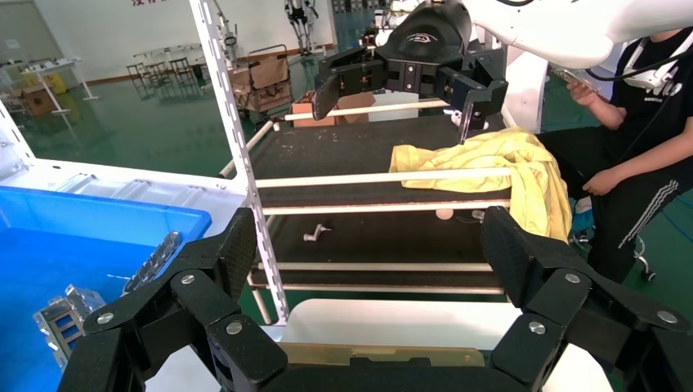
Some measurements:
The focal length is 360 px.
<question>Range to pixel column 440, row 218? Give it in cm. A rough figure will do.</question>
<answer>169</answer>
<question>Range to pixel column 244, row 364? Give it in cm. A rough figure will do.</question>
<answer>8</answer>
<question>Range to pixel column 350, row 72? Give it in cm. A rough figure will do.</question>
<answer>31</answer>
